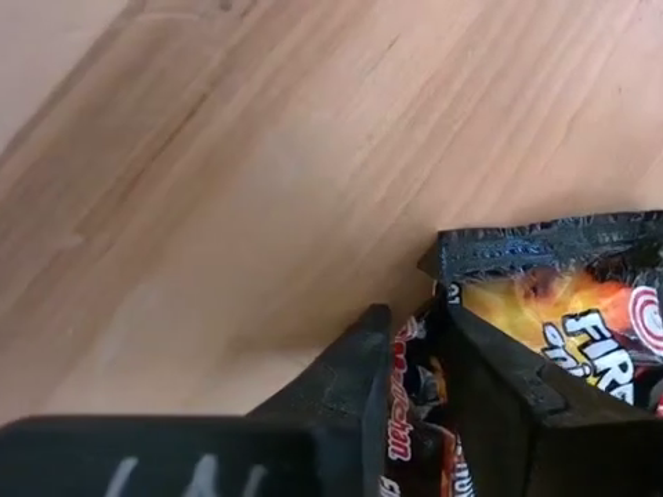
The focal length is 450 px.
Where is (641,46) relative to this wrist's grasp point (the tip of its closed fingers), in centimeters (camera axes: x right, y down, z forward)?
(6.4, -7.6, 0.6)

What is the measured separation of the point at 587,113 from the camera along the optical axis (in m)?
0.11

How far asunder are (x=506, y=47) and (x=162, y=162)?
73mm

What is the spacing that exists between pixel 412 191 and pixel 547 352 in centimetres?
5.3

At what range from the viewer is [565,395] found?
5.9 cm

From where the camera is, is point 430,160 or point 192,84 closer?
point 192,84

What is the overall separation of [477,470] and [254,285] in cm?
5.2

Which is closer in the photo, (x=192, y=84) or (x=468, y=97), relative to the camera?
(x=192, y=84)

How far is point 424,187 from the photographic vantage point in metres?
0.09

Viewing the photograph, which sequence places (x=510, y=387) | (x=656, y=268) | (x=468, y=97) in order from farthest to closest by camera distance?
(x=656, y=268), (x=468, y=97), (x=510, y=387)

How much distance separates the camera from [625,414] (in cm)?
5.3

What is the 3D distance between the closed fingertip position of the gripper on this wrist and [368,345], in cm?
3.1

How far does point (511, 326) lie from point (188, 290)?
72 mm

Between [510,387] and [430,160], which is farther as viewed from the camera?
[430,160]

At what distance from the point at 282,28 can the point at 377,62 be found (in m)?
0.02

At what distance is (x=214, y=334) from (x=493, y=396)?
0.05 meters

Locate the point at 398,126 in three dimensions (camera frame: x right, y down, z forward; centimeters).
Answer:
(1.3, -2.4, 8.6)

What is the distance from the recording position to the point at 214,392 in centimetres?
8.4

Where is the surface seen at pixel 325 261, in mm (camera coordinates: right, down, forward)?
(-1, 3, 88)

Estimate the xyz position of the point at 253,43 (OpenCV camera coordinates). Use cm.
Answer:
(-1.2, -3.1, 6.9)

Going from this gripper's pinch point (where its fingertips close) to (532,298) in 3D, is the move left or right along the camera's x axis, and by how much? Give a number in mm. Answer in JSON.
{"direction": "right", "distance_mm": 28}

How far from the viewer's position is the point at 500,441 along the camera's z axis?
66mm

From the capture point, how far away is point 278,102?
0.07 metres

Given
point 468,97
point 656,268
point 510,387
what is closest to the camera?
point 510,387

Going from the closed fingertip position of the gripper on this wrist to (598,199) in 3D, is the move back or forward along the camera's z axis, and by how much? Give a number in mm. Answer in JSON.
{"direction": "forward", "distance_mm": 19}

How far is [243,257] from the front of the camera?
7.9 cm

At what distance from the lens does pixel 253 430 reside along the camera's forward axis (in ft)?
0.12
